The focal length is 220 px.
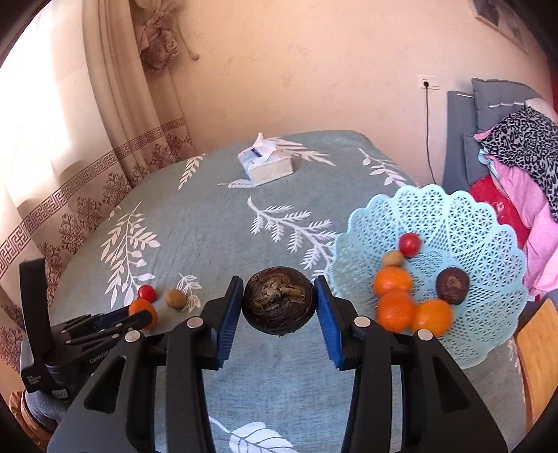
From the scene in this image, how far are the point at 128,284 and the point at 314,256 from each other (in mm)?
309

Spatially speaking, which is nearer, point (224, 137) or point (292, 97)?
point (292, 97)

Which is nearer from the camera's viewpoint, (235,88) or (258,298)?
(258,298)

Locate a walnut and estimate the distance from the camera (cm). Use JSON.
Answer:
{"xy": [392, 259], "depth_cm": 20.3}

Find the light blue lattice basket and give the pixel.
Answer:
(464, 223)

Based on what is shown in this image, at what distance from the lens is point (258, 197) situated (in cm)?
40.7

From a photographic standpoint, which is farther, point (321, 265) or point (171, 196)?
point (171, 196)

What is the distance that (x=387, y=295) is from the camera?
16.2 centimetres

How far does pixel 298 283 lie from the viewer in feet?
0.369

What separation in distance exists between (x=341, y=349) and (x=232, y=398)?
0.499ft

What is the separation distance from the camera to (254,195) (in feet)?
1.361

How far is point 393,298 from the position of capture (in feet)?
0.507

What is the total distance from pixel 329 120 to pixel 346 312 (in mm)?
1248

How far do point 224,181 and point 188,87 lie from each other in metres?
0.935

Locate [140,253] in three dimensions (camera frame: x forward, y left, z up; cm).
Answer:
(35.5, 26.4, -4.8)

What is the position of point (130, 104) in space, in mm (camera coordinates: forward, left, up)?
(642, 625, 530)

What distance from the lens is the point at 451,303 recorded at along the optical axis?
0.496 ft

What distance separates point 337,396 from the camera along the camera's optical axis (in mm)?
134

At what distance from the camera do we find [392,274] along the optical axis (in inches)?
7.22

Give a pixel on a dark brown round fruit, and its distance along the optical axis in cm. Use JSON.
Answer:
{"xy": [277, 300], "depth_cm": 10.6}

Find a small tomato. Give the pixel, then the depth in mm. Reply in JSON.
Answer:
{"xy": [410, 245], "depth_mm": 211}
